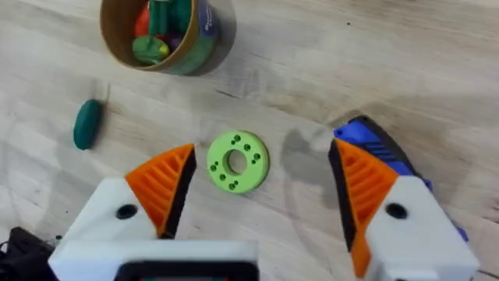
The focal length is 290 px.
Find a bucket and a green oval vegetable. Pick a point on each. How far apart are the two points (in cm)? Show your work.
Bucket: pixel (120, 11), depth ≈ 38.8 cm
Green oval vegetable: pixel (87, 124), depth ≈ 47.6 cm
Gap across the image ≈ 17.8 cm
Depth gap = 47.6 − 38.8 = 8.8 cm
Straight-line distance = √(gap across the image² + depth gap²) = √(17.8² + 8.8²) = 19.9 cm
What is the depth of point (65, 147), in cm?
52.9
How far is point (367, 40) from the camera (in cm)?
36.2
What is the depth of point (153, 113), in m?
0.466
